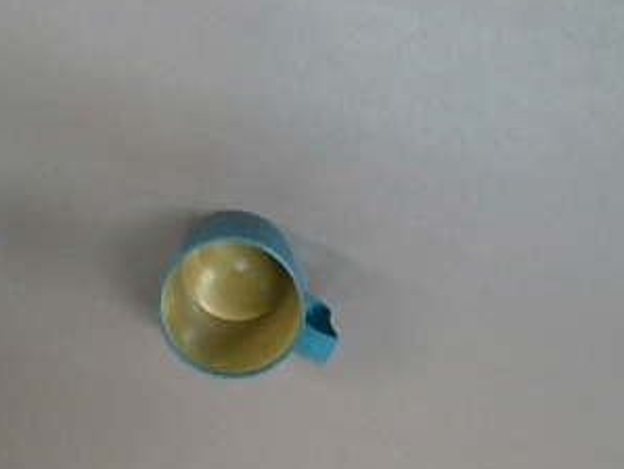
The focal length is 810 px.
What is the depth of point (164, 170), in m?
0.52
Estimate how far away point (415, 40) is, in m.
0.49
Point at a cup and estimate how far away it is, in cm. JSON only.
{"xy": [237, 310], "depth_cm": 53.4}
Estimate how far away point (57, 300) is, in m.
0.55
